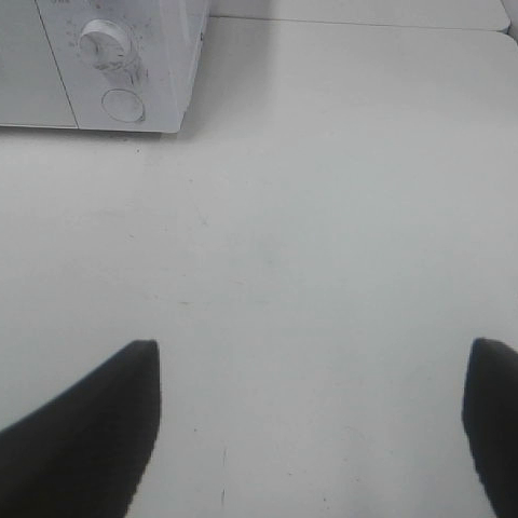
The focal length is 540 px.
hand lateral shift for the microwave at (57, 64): 20.4 cm left
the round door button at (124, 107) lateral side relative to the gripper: left
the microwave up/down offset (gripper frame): 4.6 cm up
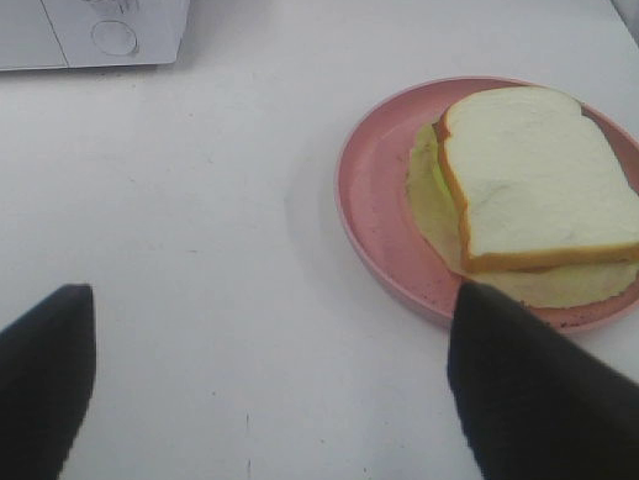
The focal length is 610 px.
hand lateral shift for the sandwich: 15.1 cm right
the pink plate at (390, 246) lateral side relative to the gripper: right
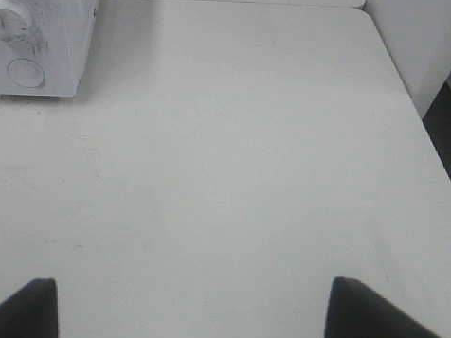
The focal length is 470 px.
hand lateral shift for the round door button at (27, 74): 16.0 cm left
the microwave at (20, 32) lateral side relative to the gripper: left
